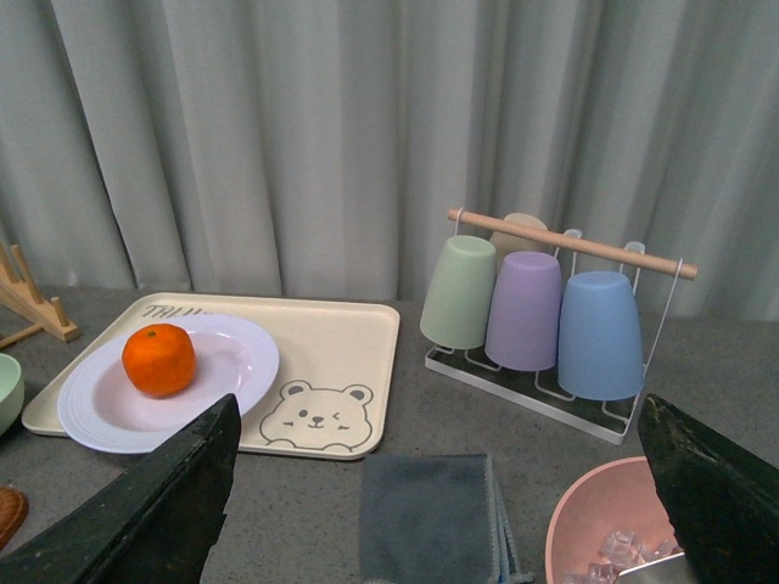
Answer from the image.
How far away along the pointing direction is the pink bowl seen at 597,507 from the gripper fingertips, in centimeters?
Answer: Approx. 14.9 centimeters.
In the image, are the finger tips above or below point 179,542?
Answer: Above.
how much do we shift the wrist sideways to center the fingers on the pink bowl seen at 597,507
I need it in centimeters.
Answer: Right 14.1 centimeters.
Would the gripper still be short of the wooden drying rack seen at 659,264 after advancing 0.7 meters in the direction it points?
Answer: No.
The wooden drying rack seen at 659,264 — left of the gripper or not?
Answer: No.
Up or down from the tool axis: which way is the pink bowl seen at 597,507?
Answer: Down.
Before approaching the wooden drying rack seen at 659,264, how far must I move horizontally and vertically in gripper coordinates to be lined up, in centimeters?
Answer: Right 24.1 centimeters; down 12.8 centimeters.
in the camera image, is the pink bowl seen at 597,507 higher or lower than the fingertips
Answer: Lower.
